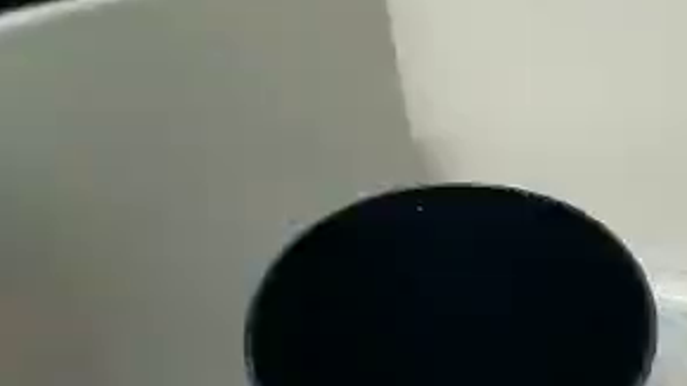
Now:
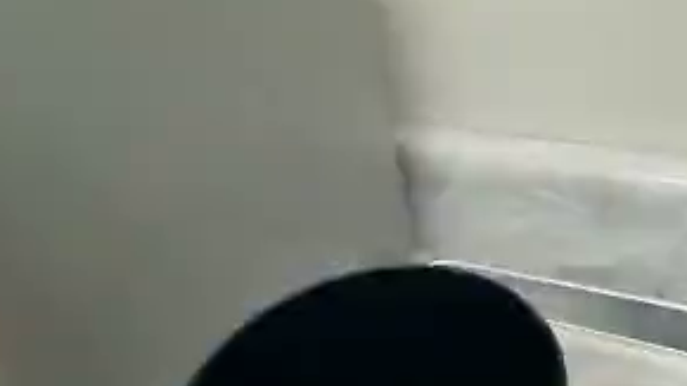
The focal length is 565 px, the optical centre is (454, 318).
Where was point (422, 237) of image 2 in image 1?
hidden
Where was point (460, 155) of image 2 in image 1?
hidden
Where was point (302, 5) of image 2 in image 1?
[373, 177]
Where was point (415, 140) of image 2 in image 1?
hidden
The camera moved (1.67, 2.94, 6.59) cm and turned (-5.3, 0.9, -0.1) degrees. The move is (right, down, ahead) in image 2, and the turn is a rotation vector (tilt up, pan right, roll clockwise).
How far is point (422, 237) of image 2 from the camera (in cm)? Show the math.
Same point in image 1: hidden, so can't triangulate
Depth by eye: about 43.3 cm
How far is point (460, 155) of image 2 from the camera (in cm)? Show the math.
Same point in image 1: hidden, so can't triangulate
Depth by eye: about 38.7 cm
